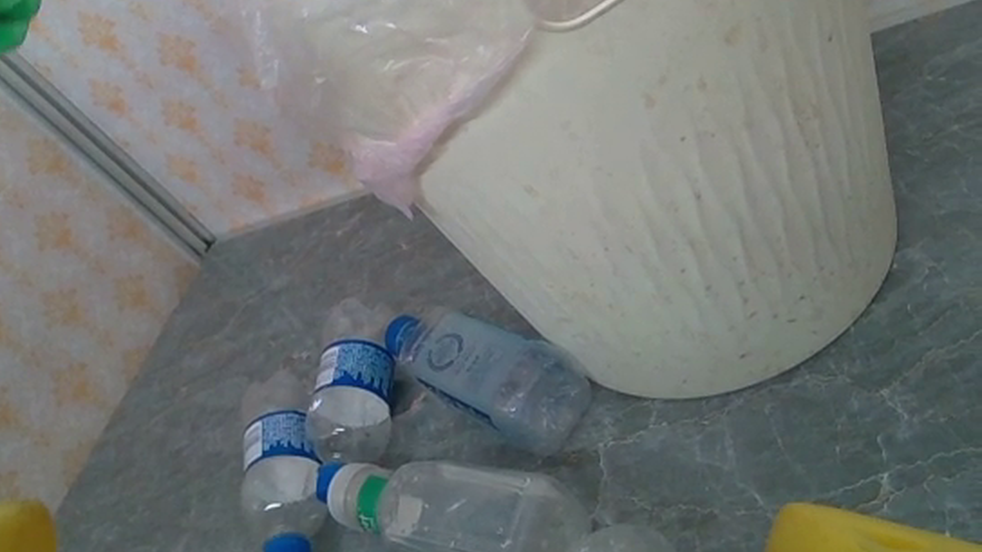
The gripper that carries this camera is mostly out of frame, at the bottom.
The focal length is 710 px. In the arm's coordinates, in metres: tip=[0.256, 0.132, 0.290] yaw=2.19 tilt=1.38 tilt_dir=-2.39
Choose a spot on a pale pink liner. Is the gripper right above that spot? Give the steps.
Pale pink liner: pixel (386, 24)
Going straight down, the gripper lands: below the picture
Offset right in the picture ~ -0.006 m
Offset up in the picture ~ 0.178 m
Picture right, in the arm's axes = (cos(yaw), sin(yaw)) = (cos(2.19), sin(2.19)) = (-0.580, 0.814)
Picture up, in the arm's axes = (-sin(yaw), cos(yaw)) = (-0.814, -0.580)
Move = offset right * picture right + offset up * picture up = -0.006 * (-0.580, 0.814) + 0.178 * (-0.814, -0.580) = (-0.141, -0.108) m
Target = tip + move = (0.256, 0.132) + (-0.141, -0.108) = (0.115, 0.024) m
Length of the move = sqrt((-0.141)**2 + (-0.108)**2) = 0.178 m
Lined up (within 0.02 m)? 0.178 >= 0.02, so no
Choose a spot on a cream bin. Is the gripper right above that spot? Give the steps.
Cream bin: pixel (693, 169)
Going straight down, the gripper lands: below the picture
Offset right in the picture ~ 0.058 m
Offset up in the picture ~ 0.190 m
Picture right, in the arm's axes = (cos(yaw), sin(yaw)) = (cos(2.19), sin(2.19)) = (-0.580, 0.814)
Picture up, in the arm's axes = (-sin(yaw), cos(yaw)) = (-0.814, -0.580)
Move = offset right * picture right + offset up * picture up = 0.058 * (-0.580, 0.814) + 0.190 * (-0.814, -0.580) = (-0.188, -0.063) m
Target = tip + move = (0.256, 0.132) + (-0.188, -0.063) = (0.068, 0.069) m
Length of the move = sqrt((-0.188)**2 + (-0.063)**2) = 0.198 m
Lined up (within 0.02 m)? 0.198 >= 0.02, so no
